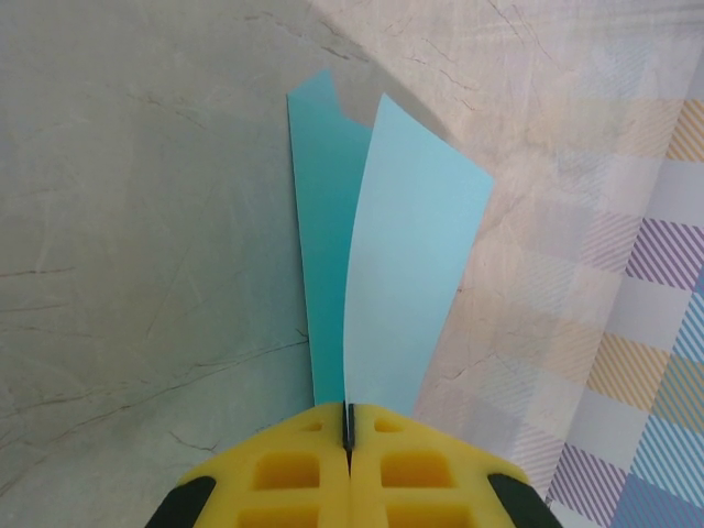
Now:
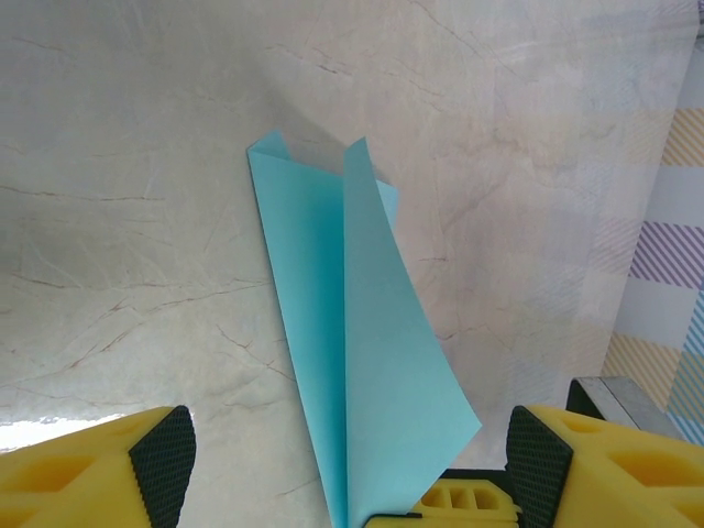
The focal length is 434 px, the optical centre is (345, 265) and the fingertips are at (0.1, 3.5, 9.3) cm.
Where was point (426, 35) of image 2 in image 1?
[464, 9]
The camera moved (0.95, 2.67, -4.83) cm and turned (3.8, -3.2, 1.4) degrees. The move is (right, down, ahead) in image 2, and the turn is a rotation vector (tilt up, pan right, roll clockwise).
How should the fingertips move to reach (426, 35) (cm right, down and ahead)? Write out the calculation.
In image 1: (464, 9)
Lens distortion: small
Corrected for the turn = (464, 9) rotated by (-3.8, 3.2, -1.4) degrees = (480, 40)
Shift in x = 480 − 426 = 54 px
Pixels from centre = 480 − 345 = 135 px
Depth = (focal length × move right − pixels from centre × move ahead) / shift = (434 × 0.95 − 135 × (-4.83)) / 54 = (412.3 − (-652.05)) / 54 = 1064.35 / 54 = 19.7 cm
Right of the camera = (x − centre x) × depth / focal length = (426 − 345) × 19.7 / 434 = 3.7 cm
Down from the camera = (y − centre y) × depth / focal length = (35 − 265) × 19.7 / 434 = -10.4 cm
Offset = (right, down, depth) − fingertips = (3.7, -10.4, 19.7) − (0.1, 3.5, 9.3) = (3.6, -13.9, 10.4) cm
Is that point where the fingertips would close? no
